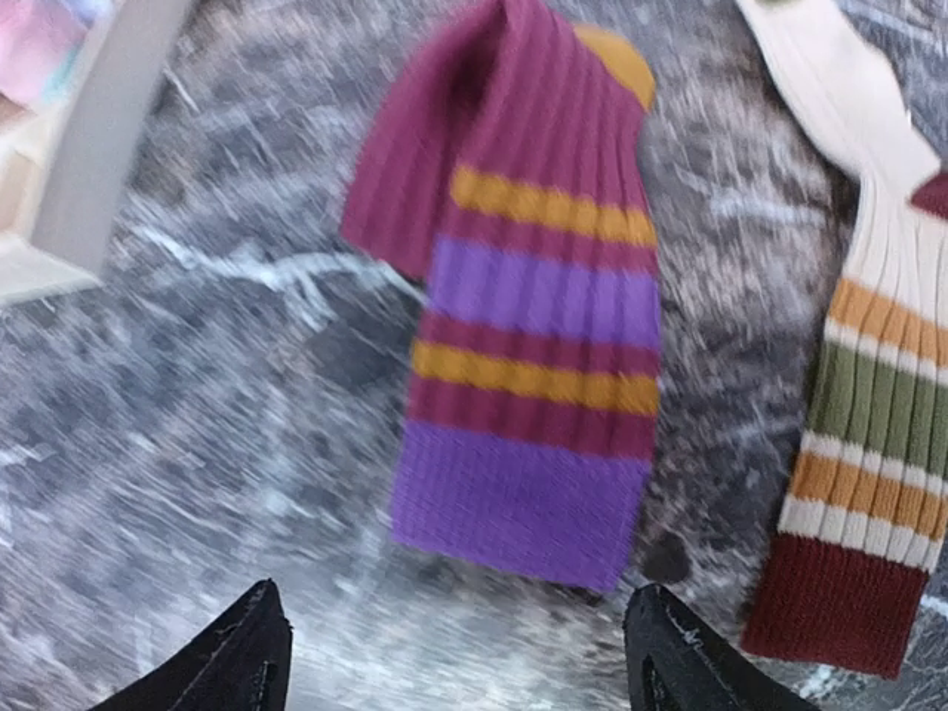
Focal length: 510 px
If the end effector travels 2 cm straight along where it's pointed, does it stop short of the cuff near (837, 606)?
No.

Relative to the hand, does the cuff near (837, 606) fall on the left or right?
Measured against the claw, the cuff near (837, 606) lies right.

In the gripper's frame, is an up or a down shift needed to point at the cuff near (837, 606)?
In the tool frame, pointing straight at the cuff near (837, 606) requires the gripper to move down.

